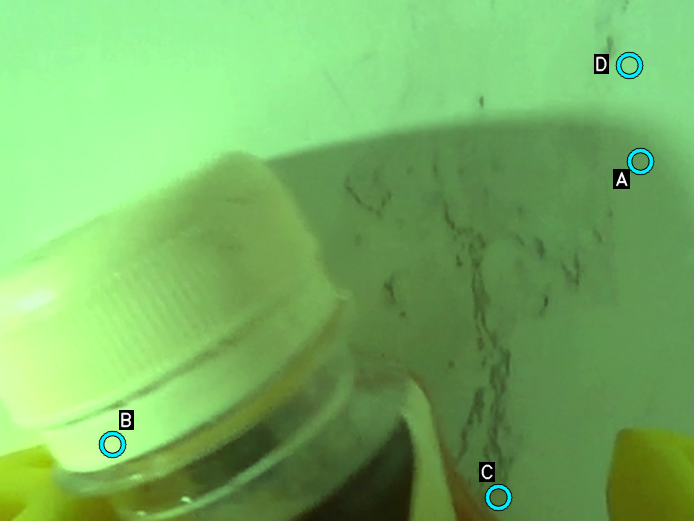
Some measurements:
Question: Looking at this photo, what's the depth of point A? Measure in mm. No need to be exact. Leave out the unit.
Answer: 100

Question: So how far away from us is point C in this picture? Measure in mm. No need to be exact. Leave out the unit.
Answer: 111

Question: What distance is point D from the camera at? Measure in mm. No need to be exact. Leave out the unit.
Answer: 95

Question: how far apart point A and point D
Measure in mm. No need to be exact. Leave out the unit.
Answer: 14

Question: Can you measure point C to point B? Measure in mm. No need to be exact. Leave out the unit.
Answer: 68

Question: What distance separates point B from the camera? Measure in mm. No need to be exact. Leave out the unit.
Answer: 63

